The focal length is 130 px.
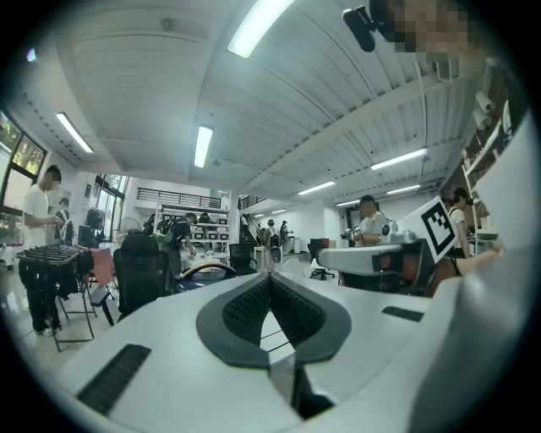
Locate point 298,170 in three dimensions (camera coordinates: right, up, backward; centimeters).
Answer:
(81.0, 113.4, -330.3)

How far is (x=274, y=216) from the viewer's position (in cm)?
612.0

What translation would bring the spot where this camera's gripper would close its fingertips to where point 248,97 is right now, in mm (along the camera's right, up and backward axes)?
(-279, 1563, -1221)

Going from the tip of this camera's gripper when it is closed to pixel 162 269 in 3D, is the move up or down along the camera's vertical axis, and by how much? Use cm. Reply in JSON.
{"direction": "down", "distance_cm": 47.5}

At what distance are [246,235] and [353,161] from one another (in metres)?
6.080

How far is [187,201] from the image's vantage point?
305.68 inches

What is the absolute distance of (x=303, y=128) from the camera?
1.877 m

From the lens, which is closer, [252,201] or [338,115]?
[338,115]

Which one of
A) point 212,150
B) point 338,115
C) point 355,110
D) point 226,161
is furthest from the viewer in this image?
point 226,161

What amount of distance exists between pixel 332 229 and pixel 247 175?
3813 mm

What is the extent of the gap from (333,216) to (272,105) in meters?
4.572

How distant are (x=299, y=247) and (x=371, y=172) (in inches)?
150.57

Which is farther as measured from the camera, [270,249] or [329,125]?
[270,249]

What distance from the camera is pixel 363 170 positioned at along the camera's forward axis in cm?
298.2

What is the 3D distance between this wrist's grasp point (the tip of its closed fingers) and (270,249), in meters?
4.016

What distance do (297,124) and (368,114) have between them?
1113mm

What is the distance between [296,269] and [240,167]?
8.940 feet

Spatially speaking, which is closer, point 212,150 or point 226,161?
point 212,150

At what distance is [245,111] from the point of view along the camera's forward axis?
1.550 metres

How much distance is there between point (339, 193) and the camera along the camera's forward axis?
4750mm

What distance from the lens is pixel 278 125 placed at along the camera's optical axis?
184.7 centimetres

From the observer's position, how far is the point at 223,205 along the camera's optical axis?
9.047 metres

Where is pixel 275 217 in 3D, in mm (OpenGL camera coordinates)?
(342, -259, -6049)

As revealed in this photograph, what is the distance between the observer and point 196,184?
11.750 feet

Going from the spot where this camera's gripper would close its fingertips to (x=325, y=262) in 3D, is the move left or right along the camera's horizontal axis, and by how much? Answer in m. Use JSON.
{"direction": "right", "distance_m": 0.060}

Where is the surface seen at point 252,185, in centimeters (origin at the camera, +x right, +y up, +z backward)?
(-52.9, 86.0, -402.5)

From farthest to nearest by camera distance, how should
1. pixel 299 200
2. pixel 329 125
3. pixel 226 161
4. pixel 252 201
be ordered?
pixel 252 201 → pixel 299 200 → pixel 226 161 → pixel 329 125
